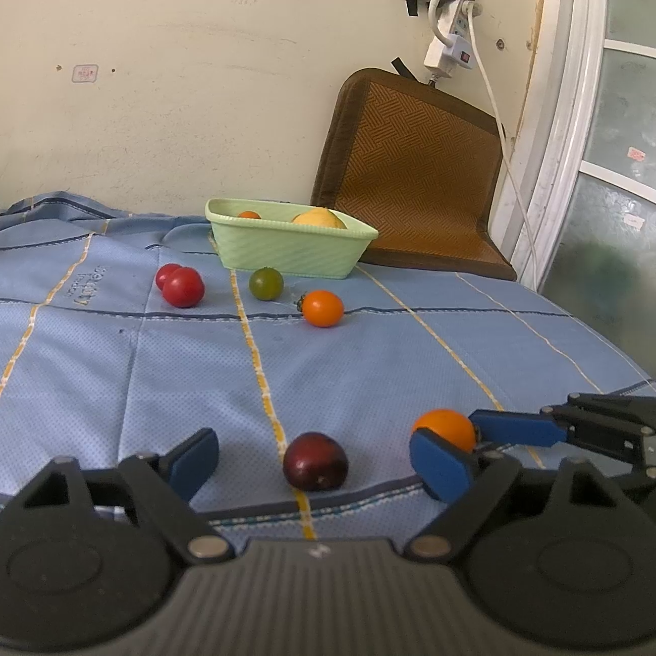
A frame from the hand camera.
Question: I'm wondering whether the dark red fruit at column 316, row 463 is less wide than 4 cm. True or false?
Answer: True.

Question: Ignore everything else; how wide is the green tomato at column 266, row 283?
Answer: 2.7 cm.

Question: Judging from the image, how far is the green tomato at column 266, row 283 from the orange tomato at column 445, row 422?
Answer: 17.7 cm.

